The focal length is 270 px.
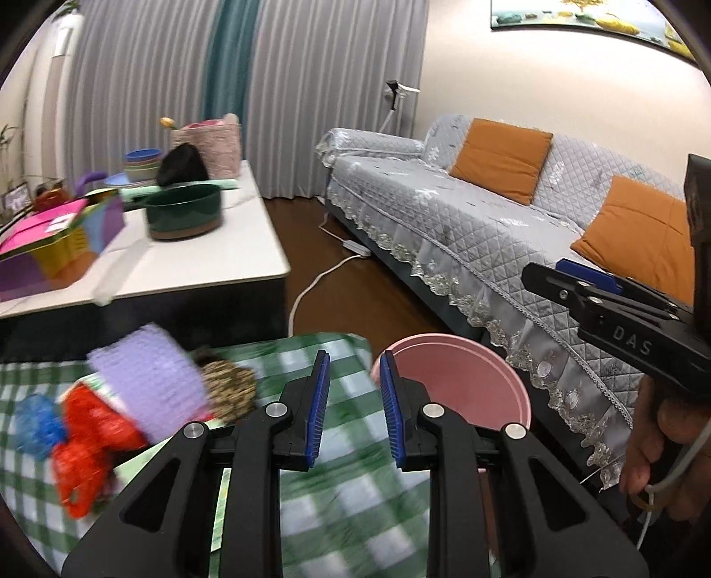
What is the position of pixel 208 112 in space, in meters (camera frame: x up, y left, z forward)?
(1.223, 1.019, 1.392)

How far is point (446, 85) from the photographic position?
1559mm

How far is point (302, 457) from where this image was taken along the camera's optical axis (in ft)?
0.206

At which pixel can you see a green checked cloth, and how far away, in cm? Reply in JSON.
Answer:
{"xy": [338, 503], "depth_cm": 18.4}

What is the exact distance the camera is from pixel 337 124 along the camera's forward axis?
6.165 feet

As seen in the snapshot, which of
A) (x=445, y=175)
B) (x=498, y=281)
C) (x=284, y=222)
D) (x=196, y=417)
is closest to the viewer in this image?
(x=196, y=417)

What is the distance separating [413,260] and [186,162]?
2.537 ft

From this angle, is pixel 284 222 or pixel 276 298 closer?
pixel 276 298

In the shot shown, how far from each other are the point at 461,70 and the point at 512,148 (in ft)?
3.129

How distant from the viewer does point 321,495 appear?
0.621 feet

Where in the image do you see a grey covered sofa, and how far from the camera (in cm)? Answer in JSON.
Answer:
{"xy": [489, 240], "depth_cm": 62.7}

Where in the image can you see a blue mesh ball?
(38,427)

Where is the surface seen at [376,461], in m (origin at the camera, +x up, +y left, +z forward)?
(-0.163, -0.020, 0.223)

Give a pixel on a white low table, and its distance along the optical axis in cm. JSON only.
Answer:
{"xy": [213, 262], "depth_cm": 29.9}

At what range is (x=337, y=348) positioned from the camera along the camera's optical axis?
349 mm

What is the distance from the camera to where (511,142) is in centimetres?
102.7

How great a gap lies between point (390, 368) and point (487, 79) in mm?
1940

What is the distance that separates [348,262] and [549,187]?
1.029 m

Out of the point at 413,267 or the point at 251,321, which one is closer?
the point at 251,321

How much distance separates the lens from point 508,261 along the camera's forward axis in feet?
1.906

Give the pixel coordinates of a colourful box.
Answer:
(58, 240)

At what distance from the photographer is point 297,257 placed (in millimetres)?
1236

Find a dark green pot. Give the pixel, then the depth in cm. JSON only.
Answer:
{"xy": [185, 211], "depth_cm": 32.8}
